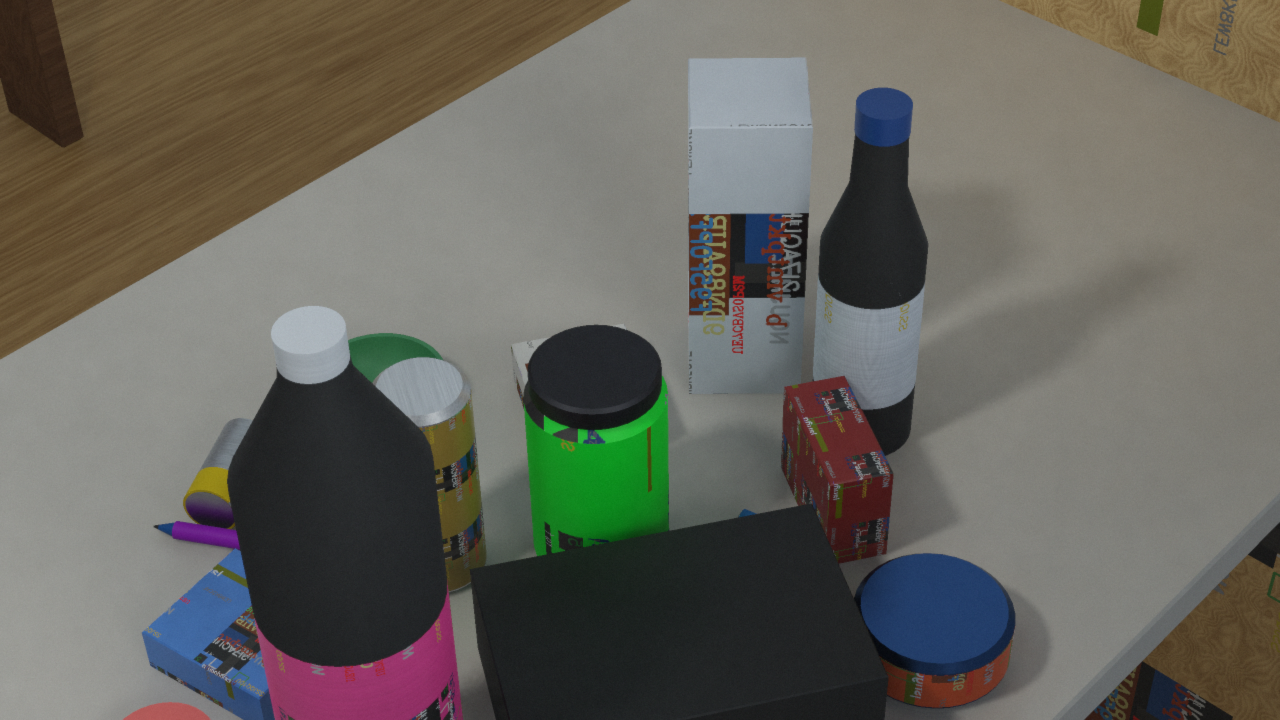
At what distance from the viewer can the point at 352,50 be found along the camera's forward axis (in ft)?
9.782

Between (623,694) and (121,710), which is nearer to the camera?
(623,694)

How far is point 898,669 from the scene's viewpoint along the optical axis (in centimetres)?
106.4

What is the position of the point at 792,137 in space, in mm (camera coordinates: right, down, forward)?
(84, -122, 1139)

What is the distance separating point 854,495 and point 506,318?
300mm

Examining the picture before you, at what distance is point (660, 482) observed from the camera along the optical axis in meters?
1.115

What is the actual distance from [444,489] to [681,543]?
0.419ft

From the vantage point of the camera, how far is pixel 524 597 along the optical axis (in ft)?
3.473

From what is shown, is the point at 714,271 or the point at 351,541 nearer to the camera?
the point at 351,541

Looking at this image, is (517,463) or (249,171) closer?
(517,463)

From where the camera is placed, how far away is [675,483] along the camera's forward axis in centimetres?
120.9

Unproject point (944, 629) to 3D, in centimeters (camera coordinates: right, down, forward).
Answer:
(15.8, 14.0, 107.5)

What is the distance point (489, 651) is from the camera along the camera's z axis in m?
1.041

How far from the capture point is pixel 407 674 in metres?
0.924

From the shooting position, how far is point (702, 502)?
119.7 cm

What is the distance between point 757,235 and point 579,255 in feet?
0.704

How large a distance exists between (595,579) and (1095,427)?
0.349 meters
